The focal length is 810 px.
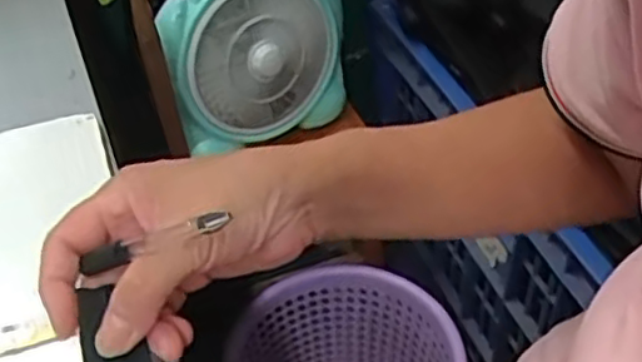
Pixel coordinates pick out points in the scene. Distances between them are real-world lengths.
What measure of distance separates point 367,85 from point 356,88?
0.058 feet

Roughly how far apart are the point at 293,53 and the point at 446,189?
1.743 feet

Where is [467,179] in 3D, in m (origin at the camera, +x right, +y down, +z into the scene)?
(0.076, -0.001, 0.428)

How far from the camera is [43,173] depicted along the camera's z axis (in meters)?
0.556

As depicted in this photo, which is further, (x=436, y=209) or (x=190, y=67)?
(x=190, y=67)

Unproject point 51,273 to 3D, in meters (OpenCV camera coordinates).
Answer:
(-0.123, 0.042, 0.370)

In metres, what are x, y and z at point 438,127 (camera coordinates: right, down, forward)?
(0.063, -0.029, 0.435)

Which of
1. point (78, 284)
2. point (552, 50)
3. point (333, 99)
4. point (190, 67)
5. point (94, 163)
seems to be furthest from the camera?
point (333, 99)

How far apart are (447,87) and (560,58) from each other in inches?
26.16

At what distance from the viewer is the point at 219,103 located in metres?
0.911

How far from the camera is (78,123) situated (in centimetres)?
53.8

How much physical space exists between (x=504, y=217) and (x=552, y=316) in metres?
0.479

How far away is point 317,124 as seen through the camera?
0.996 metres

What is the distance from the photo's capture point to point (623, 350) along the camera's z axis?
1.231 ft

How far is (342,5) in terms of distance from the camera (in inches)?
39.08

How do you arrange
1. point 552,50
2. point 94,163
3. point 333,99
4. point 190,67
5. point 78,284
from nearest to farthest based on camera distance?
point 78,284
point 552,50
point 94,163
point 190,67
point 333,99

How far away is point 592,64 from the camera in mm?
361

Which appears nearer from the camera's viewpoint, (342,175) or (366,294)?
(342,175)

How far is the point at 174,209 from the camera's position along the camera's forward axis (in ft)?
1.208

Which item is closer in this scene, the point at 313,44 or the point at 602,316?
the point at 602,316

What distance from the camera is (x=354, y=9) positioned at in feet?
3.464

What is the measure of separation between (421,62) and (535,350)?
2.070 feet

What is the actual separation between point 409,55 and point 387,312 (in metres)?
0.335
